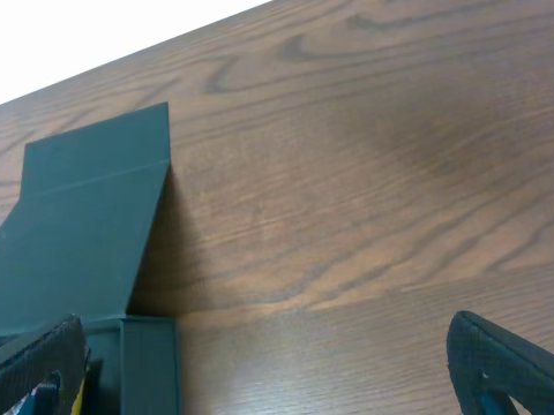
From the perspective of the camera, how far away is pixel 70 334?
87mm

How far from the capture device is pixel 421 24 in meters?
0.376

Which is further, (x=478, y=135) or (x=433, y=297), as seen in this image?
(x=478, y=135)

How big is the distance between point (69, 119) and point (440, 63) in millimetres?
422

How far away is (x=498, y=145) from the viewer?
32.4cm

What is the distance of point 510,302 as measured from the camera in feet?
0.940

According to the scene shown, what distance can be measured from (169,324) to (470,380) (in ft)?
0.926

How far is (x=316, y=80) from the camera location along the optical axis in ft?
1.261

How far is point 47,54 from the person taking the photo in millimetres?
440

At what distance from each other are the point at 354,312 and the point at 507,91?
0.775 feet

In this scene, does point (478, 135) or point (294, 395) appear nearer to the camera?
point (294, 395)

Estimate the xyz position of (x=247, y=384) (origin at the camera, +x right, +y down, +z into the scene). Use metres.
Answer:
(-0.025, 0.148, 0.311)

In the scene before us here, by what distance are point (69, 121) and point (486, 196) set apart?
0.459 meters

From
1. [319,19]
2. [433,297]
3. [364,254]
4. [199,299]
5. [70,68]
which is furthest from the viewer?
[70,68]

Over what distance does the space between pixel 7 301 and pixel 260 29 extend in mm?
370

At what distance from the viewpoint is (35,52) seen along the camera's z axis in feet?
1.421

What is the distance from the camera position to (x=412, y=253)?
0.313 m

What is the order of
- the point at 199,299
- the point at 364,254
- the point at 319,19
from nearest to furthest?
the point at 364,254 < the point at 199,299 < the point at 319,19

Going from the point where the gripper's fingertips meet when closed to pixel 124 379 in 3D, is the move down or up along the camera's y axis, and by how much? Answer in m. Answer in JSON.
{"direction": "down", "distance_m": 0.085}

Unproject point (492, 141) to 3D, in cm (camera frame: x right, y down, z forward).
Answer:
(18.3, -5.7, 32.6)

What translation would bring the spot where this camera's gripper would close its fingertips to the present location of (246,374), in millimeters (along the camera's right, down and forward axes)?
(-22, 106, 219)

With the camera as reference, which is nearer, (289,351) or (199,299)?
(289,351)

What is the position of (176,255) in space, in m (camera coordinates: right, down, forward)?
(-0.099, 0.047, 0.362)

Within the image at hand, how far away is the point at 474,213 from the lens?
12.26 inches

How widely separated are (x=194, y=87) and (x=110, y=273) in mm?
230

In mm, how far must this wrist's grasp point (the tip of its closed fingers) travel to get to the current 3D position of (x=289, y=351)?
234

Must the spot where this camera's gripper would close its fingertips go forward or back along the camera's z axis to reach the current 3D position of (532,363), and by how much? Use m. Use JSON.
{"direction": "back", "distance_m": 0.026}
